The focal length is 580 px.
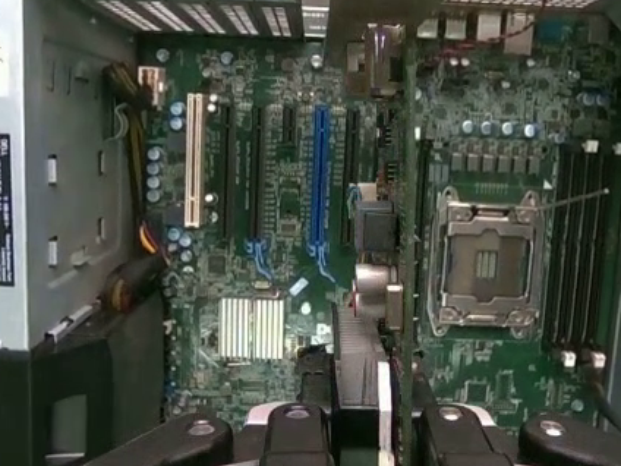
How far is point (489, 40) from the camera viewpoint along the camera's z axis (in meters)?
0.339

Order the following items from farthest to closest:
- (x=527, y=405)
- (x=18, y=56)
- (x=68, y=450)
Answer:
(x=527, y=405), (x=68, y=450), (x=18, y=56)

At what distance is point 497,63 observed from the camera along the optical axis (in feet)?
1.209

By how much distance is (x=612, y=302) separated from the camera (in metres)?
0.392

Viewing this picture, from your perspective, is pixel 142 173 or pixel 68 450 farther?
pixel 142 173

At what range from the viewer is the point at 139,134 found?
0.363 meters

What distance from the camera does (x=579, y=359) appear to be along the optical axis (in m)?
0.386

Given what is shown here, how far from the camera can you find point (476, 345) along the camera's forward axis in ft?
1.308

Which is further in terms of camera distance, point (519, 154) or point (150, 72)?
point (519, 154)

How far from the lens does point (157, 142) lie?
377 millimetres

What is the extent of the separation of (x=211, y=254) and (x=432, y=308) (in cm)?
15.4

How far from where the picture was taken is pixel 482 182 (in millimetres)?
380

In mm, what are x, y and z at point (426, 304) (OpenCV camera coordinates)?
(79, 48, 393)

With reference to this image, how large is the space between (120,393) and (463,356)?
0.225m

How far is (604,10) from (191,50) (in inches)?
9.95

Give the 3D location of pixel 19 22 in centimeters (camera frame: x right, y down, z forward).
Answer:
(-11.7, -8.5, 23.0)

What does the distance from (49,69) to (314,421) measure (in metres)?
0.217
